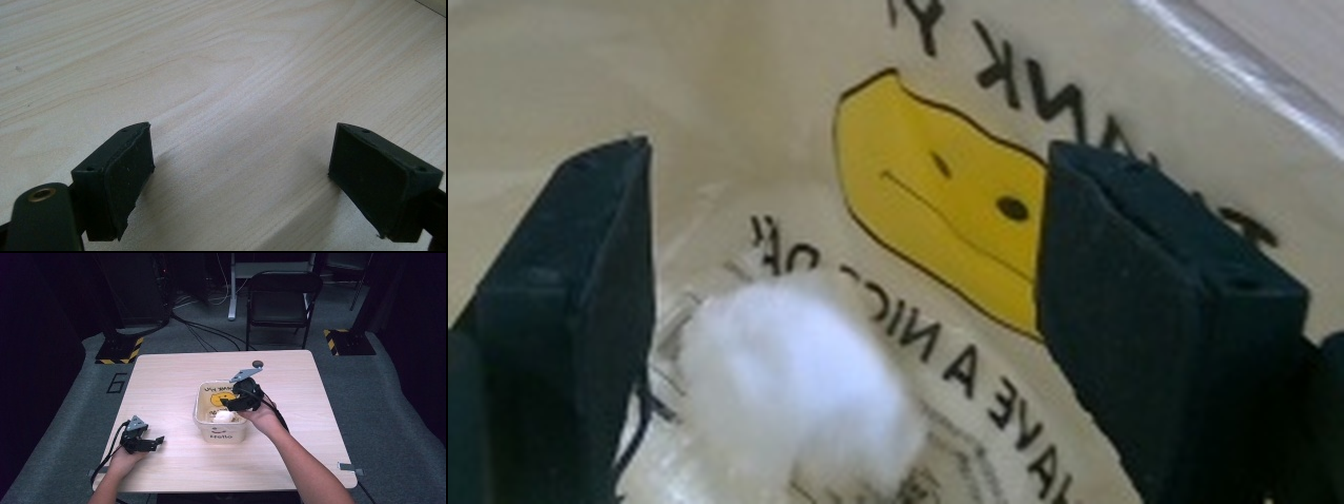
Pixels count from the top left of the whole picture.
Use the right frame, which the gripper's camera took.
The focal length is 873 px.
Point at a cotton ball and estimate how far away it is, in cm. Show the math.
Position in the image: (806, 386)
Edges: (704, 302), (893, 492)
Span in the image = √((893 − 704)² + (492 − 302)²) = 268 px
True span ≈ 7.5 cm
Distance from the camera = focal length × true span ÷ span in the image = 873 × 7.5 ÷ 268 = 24.4 cm
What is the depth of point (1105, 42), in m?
0.15
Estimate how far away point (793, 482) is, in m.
0.23
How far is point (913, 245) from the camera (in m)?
0.24
